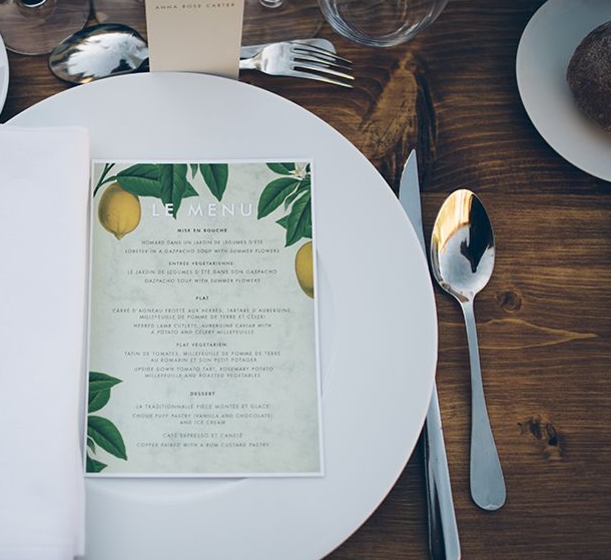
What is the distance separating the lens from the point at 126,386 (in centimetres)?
50

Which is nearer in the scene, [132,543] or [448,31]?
[132,543]

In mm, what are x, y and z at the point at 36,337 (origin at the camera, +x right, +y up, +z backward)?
(-185, -39, -478)

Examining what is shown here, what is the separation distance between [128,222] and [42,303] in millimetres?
95

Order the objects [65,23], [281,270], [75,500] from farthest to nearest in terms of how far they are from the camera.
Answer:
1. [65,23]
2. [281,270]
3. [75,500]

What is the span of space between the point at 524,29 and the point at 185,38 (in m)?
0.33

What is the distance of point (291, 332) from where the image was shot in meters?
0.52

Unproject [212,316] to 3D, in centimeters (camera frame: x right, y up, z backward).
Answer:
(-7, -3, -52)

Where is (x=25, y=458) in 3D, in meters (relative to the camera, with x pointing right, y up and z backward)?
(-0.18, -0.12, -0.45)

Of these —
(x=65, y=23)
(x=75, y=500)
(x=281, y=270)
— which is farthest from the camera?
(x=65, y=23)

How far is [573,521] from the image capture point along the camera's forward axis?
523mm

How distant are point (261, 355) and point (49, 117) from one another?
253 mm

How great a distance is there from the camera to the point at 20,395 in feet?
1.53

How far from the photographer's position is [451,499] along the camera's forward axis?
51cm

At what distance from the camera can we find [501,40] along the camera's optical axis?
67cm

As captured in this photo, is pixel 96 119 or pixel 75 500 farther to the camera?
pixel 96 119

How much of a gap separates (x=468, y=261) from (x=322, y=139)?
6.3 inches

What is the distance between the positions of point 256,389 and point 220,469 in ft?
0.20

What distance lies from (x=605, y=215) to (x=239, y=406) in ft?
1.22

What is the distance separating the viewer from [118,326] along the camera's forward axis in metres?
0.52

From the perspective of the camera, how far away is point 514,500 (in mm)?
527

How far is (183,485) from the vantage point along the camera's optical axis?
48 cm
